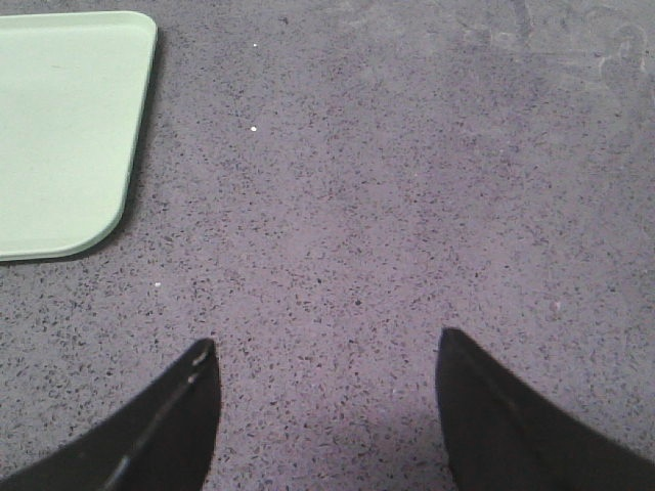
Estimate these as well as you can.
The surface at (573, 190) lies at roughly 345 mm from the camera.
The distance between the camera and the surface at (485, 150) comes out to 368 mm.
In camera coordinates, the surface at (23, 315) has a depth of 286 mm.
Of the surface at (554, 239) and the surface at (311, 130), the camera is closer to the surface at (554, 239).
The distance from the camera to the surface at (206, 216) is 330 mm.
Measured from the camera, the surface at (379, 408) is 255 mm away.
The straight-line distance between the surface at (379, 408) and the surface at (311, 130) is 212 mm.
